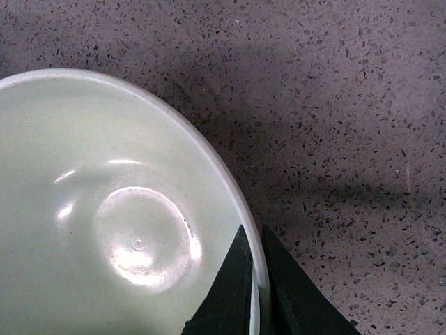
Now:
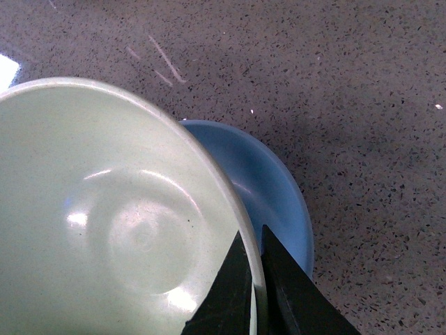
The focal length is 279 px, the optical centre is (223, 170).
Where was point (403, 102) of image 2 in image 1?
out of view
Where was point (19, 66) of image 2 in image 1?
out of view
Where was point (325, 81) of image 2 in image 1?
out of view
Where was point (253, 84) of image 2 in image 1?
out of view
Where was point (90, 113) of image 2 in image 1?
moved
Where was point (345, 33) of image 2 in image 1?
out of view
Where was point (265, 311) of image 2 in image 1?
on the gripper
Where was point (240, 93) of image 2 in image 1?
out of view
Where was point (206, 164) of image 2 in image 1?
moved
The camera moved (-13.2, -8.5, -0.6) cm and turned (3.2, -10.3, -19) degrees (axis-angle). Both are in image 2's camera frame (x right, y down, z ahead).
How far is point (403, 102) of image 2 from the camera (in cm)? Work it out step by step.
Same point in image 1: out of view, so can't triangulate
Depth ≈ 18.0 cm
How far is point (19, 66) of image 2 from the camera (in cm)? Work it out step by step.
Same point in image 1: out of view, so can't triangulate
Depth ≈ 30.3 cm
